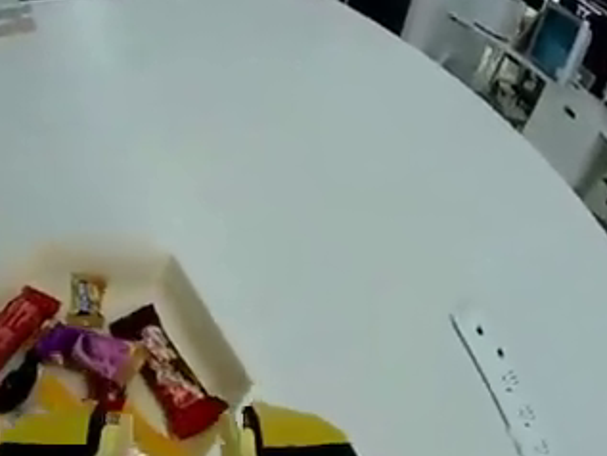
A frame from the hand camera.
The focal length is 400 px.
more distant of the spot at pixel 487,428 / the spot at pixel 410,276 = spot at pixel 410,276
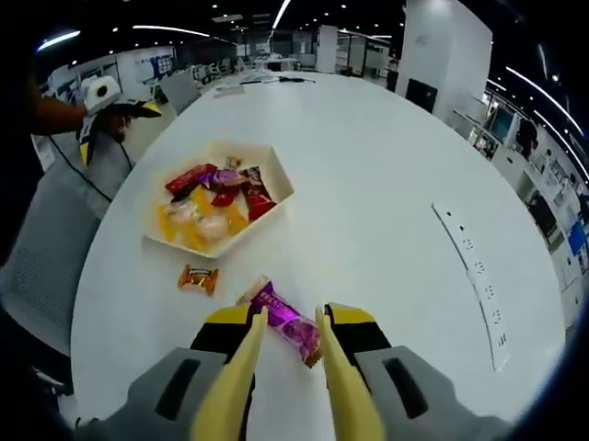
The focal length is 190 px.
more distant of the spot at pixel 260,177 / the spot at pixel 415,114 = spot at pixel 415,114
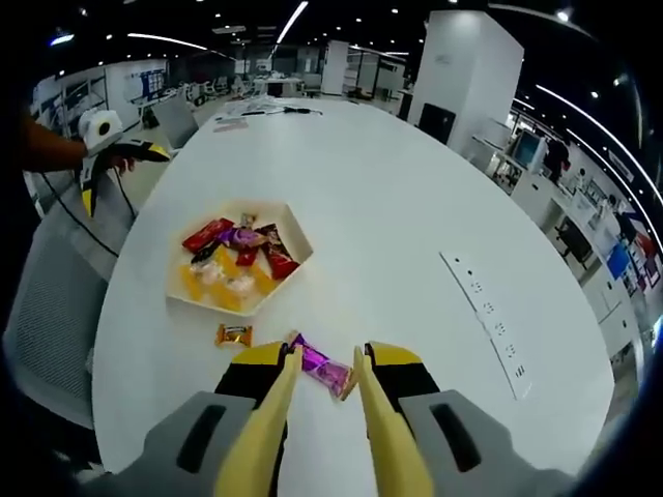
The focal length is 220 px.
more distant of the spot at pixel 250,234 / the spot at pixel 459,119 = spot at pixel 459,119
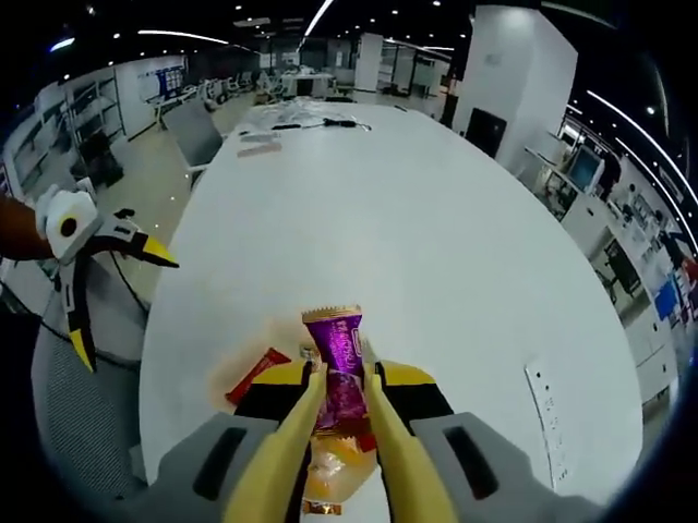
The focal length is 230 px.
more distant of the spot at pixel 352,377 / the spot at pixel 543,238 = spot at pixel 543,238
